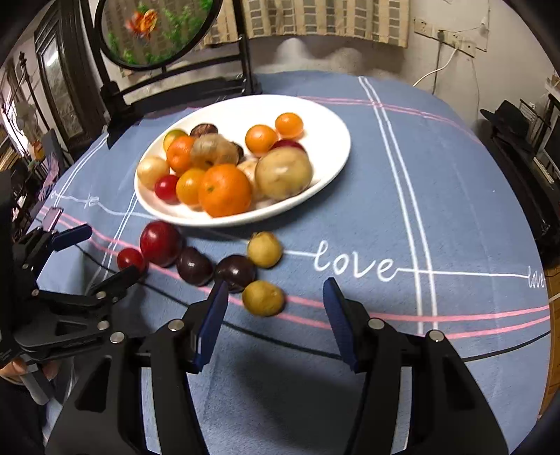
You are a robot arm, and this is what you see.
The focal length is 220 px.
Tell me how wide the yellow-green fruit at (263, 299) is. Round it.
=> roughly 3 centimeters
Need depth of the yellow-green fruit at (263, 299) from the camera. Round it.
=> roughly 13 centimeters
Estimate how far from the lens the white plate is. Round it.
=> roughly 23 centimeters
